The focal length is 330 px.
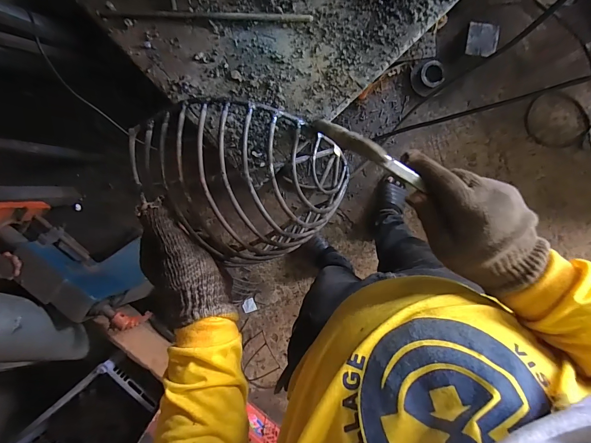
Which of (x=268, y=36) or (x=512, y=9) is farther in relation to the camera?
(x=512, y=9)

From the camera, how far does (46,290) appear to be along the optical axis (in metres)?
0.861

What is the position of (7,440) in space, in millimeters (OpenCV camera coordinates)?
(-1045, 794, 1182)

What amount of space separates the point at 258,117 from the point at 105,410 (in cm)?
131.7

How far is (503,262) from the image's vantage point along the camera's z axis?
28.0 cm

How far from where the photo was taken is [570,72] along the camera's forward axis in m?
1.143

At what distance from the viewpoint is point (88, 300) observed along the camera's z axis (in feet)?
2.857

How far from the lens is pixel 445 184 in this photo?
0.902ft

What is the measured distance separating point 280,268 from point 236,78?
100.5cm

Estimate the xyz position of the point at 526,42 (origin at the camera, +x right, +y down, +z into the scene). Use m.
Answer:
(0.821, -0.634, 1.158)

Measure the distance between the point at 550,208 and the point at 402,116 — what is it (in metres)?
0.662

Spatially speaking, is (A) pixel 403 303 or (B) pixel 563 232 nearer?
(A) pixel 403 303

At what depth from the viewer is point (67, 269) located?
0.900 meters

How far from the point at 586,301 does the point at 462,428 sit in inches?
6.32

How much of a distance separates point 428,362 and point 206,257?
225 mm

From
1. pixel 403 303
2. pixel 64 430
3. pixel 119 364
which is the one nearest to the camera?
pixel 403 303

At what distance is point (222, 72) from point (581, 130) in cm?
141.2

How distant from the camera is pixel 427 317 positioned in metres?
0.273

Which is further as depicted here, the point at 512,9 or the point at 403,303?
the point at 512,9

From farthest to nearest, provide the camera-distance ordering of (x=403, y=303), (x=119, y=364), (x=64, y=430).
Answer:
(x=64, y=430) > (x=119, y=364) > (x=403, y=303)

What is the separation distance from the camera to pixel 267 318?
129.2cm

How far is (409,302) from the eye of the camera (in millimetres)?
294

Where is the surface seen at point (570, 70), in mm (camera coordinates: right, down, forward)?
(966, -531, 1142)
